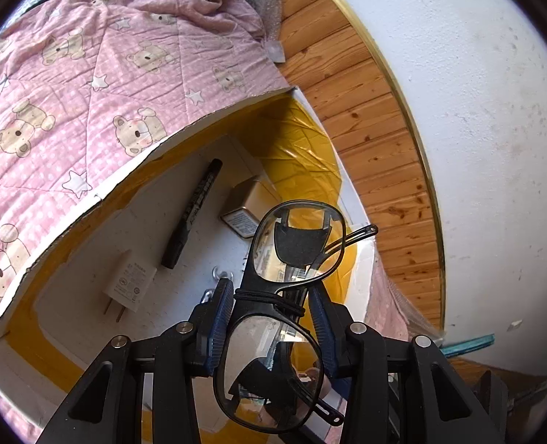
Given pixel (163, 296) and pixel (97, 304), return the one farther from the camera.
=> pixel (163, 296)
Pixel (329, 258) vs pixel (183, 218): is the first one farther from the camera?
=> nope
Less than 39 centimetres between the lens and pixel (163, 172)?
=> yep
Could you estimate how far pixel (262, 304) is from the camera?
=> 10.5 centimetres
